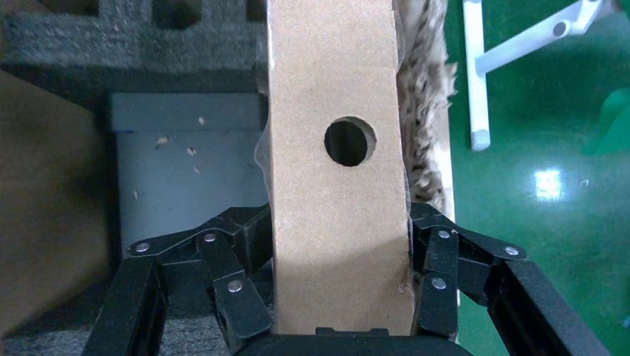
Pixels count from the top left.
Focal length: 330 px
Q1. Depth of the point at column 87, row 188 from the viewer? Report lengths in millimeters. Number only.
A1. 359

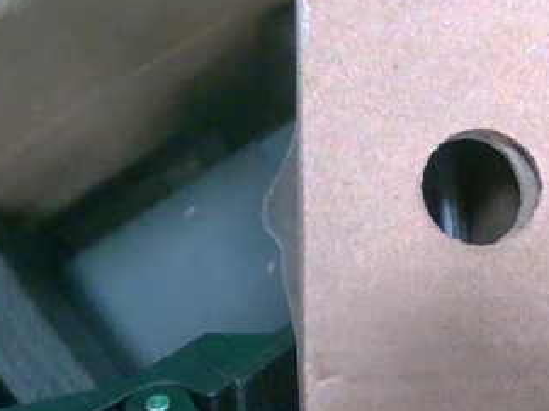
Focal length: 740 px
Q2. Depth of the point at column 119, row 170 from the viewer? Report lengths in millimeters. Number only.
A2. 575

